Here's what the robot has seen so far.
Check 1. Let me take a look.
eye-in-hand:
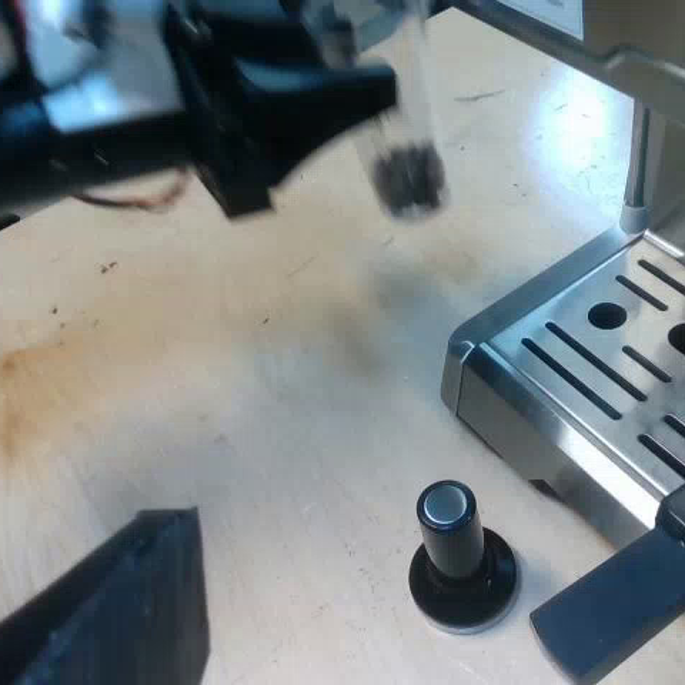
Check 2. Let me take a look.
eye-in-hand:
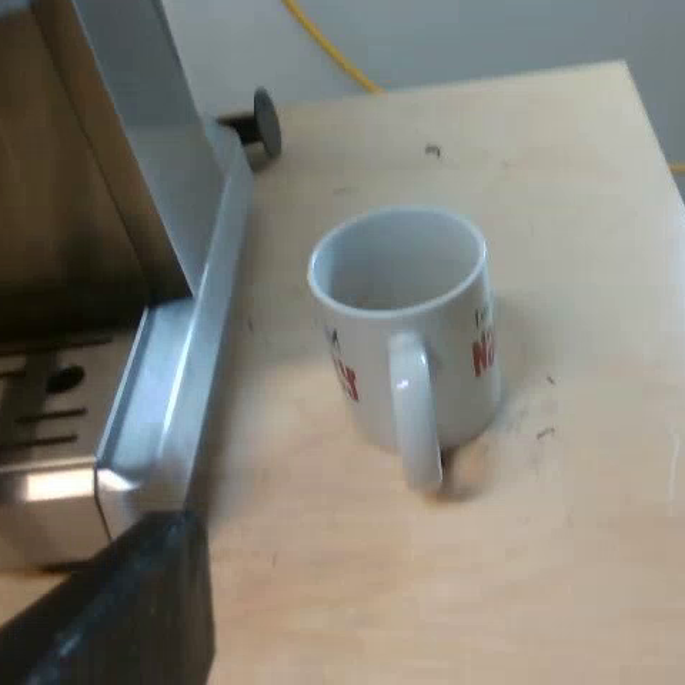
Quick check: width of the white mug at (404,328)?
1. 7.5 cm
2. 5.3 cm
1.
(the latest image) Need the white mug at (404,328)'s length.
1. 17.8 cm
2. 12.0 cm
2.
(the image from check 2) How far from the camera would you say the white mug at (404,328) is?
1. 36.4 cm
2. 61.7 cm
1.
